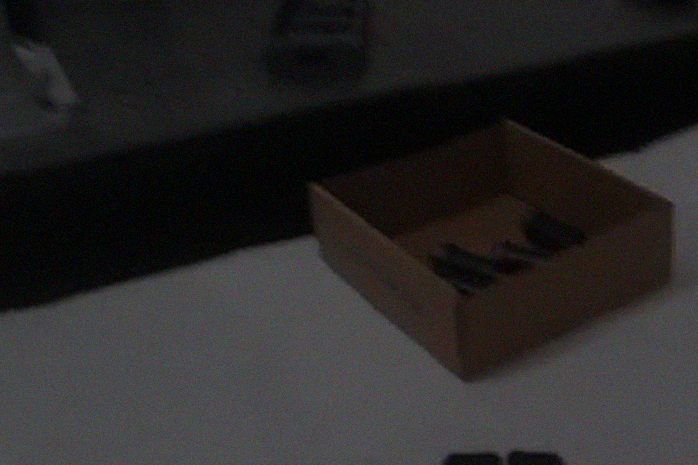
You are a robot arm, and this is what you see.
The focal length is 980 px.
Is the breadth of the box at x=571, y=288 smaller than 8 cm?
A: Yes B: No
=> B
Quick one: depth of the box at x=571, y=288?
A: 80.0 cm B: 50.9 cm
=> B
